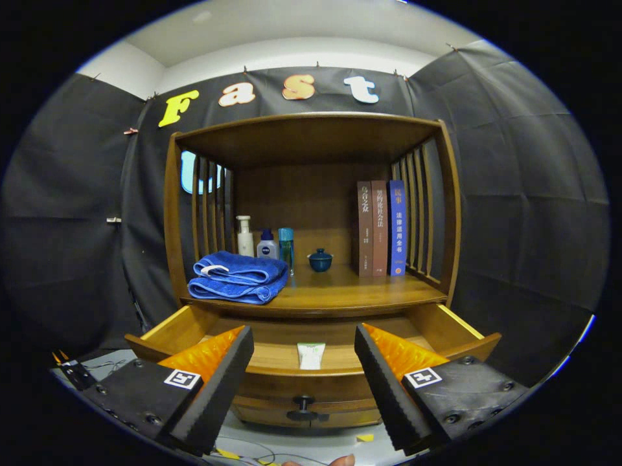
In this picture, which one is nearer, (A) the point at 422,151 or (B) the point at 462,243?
(A) the point at 422,151

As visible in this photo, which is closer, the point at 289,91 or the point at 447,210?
the point at 447,210

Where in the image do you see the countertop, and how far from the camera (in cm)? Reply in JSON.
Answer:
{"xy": [340, 291], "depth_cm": 41.2}

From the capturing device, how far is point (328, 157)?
57.3 centimetres

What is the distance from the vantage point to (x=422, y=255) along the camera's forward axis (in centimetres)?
46.9

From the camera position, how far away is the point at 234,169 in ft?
2.073

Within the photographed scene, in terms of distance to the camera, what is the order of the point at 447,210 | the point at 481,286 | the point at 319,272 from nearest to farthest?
the point at 447,210
the point at 319,272
the point at 481,286

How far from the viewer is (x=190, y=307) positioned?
0.345 m

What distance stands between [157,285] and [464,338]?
4.606 feet

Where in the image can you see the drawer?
[311,353]

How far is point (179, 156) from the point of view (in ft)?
1.190

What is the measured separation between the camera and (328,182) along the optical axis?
0.660 m

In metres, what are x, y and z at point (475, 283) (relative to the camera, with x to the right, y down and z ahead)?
(0.734, 0.247, 0.704)

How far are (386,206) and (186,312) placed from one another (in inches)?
20.34

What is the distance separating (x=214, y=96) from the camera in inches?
37.53

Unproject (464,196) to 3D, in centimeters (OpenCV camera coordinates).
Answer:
(70.4, -20.1, 77.3)

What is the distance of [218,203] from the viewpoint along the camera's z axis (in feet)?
1.886

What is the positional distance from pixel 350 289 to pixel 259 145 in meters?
0.422
